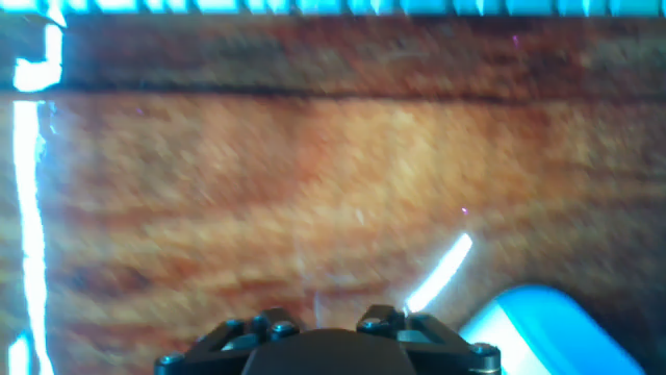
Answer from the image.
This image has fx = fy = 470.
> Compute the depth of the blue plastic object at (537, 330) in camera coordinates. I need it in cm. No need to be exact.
36
